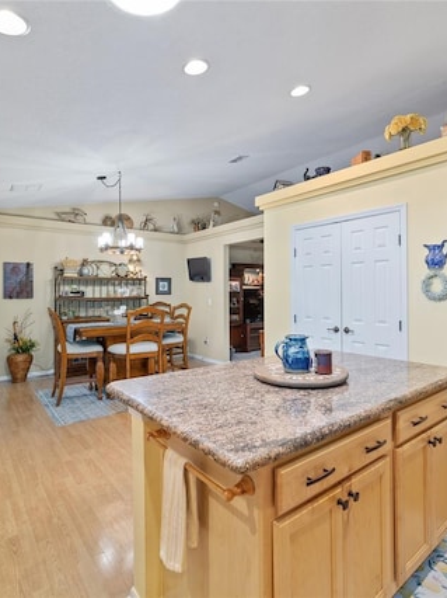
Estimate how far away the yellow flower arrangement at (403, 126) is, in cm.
326.2
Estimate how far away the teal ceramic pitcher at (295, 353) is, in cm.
174.4
